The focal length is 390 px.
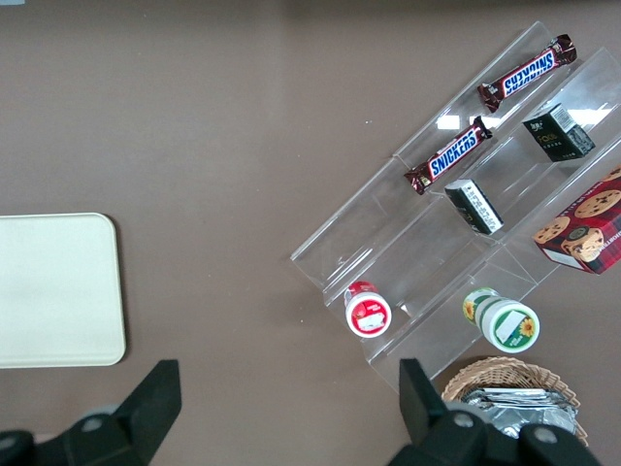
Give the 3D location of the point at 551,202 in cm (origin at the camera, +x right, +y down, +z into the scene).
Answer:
(28.8, -3.4, 47.5)

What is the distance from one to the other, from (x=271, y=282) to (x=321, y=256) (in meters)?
0.093

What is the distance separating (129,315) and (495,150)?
25.09 inches

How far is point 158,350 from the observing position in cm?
64.6

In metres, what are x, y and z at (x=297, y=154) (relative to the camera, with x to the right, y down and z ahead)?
(-0.030, -0.119, 0.608)

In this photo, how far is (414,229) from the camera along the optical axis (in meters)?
0.610

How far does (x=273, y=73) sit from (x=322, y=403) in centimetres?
54.2

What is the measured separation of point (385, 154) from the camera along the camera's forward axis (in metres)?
0.606

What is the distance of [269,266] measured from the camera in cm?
62.8

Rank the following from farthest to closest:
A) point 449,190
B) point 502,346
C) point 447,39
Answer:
1. point 447,39
2. point 449,190
3. point 502,346

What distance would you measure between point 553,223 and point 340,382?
0.402 metres

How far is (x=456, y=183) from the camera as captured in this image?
0.474 m

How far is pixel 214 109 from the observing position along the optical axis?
1.976 ft

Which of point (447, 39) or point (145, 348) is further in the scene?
point (145, 348)

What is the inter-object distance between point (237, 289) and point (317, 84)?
13.81 inches

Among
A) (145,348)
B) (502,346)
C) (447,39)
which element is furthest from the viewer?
(145,348)

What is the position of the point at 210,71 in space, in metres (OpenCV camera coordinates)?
(-0.164, -0.245, 0.597)

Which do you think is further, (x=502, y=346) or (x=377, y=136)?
(x=377, y=136)

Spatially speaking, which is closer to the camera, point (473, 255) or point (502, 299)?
point (502, 299)

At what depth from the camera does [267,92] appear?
59.9cm

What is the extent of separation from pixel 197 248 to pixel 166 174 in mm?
127

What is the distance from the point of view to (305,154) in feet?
1.995

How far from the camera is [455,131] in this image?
23.42 inches
